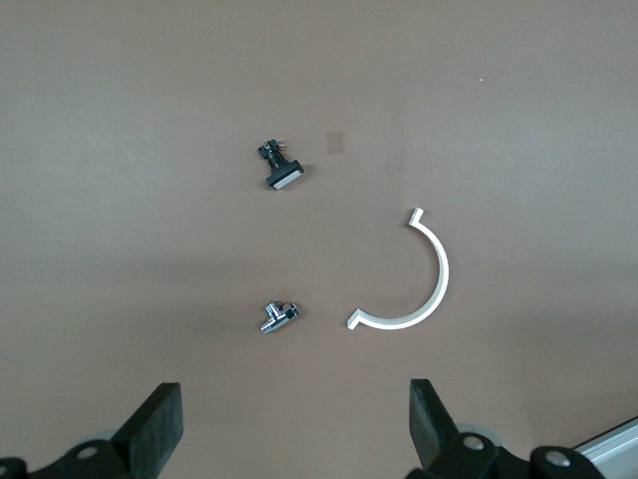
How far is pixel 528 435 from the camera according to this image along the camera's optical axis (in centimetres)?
56.9

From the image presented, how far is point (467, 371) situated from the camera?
565 millimetres

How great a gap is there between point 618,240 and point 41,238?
2.754 ft

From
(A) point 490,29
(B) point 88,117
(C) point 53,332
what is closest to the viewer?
(A) point 490,29

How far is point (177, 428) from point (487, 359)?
0.520 metres

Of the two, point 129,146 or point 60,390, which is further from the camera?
point 60,390

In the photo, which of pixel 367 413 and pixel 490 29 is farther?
pixel 367 413

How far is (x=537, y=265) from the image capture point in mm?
544

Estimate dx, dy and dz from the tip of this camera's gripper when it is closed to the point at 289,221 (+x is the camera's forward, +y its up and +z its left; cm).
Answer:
(39.2, 9.5, 3.6)

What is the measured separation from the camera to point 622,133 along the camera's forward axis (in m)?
0.520

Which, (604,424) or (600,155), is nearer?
(600,155)

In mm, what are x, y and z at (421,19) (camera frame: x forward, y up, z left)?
(519, 304, -134)

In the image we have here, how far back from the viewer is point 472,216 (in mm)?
542

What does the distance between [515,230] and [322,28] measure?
38.8 cm

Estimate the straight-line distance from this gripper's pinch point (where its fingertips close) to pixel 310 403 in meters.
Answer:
0.455

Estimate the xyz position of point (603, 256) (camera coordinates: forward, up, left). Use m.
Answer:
(0.538, -0.018, -0.395)

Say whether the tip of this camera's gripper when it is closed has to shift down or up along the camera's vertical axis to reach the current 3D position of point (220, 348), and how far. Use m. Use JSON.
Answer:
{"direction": "down", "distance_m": 0.096}

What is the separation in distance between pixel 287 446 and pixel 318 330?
0.627 feet

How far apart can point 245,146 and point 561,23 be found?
0.457 m

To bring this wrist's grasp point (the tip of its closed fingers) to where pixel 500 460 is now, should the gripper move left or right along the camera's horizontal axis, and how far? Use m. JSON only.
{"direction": "right", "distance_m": 0.057}

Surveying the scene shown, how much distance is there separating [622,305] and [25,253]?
0.881m

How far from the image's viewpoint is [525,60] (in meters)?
0.518

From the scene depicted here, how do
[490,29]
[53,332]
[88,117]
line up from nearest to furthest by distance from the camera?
[490,29]
[88,117]
[53,332]

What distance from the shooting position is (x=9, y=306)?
0.592 m

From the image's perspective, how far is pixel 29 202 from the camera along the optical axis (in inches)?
22.58

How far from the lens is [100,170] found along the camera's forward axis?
563 mm

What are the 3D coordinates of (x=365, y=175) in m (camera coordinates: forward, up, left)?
(0.544, 0.096, -0.061)
